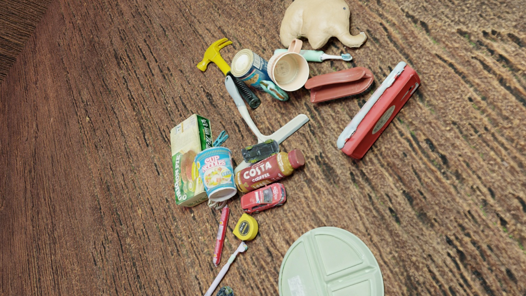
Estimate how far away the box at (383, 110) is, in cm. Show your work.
Opposite edges: (413, 69), (345, 154)
Physical span across the line of sight ≈ 21.2 cm
Apparent span = √((413 - 345)² + (154 - 69)²) = 109 px
Focal length ≈ 380 px
Distance = focal length × physical span / apparent span = 380 × 21.2 / 109 = 73.9 cm
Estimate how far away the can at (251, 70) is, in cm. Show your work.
Opposite edges: (235, 54), (271, 80)
Physical span across the line of sight ≈ 11.2 cm
Apparent span = √((271 - 235)² + (80 - 54)²) = 44 px
Distance = focal length × physical span / apparent span = 380 × 11.2 / 44 = 96.7 cm
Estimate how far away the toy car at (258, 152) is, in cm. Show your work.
Opposite edges: (243, 157), (278, 145)
Physical span across the line of sight ≈ 9.1 cm
Apparent span = √((278 - 243)² + (157 - 145)²) = 37 px
Distance = focal length × physical span / apparent span = 380 × 9.1 / 37 = 93.5 cm
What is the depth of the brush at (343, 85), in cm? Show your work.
Opposite edges: (305, 88), (372, 73)
Physical span across the line of sight ≈ 14.6 cm
Apparent span = √((372 - 305)² + (88 - 73)²) = 69 px
Distance = focal length × physical span / apparent span = 380 × 14.6 / 69 = 80.4 cm
